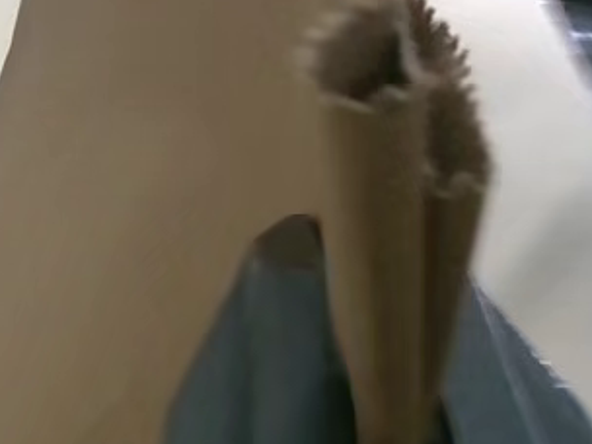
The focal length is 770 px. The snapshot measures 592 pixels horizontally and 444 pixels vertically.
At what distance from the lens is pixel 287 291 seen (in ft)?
0.228

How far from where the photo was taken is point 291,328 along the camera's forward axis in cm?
6.6

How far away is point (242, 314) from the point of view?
0.227 ft

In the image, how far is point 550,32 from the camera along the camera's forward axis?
0.520 m

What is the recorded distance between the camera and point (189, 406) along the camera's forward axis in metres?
0.065

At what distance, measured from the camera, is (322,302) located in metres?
0.069

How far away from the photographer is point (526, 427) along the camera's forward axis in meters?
0.065

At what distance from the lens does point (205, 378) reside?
2.61 inches

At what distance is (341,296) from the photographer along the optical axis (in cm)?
6.4
